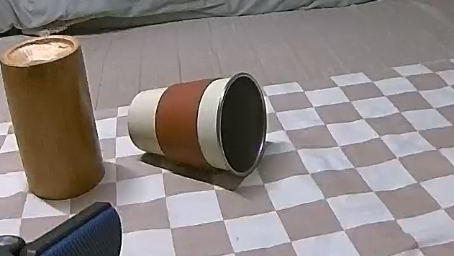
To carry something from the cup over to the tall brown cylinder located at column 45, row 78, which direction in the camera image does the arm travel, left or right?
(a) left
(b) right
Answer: a
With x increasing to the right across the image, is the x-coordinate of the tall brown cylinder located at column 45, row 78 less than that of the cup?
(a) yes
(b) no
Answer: a
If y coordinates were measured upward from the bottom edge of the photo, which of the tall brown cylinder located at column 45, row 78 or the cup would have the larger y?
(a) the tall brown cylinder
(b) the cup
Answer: a
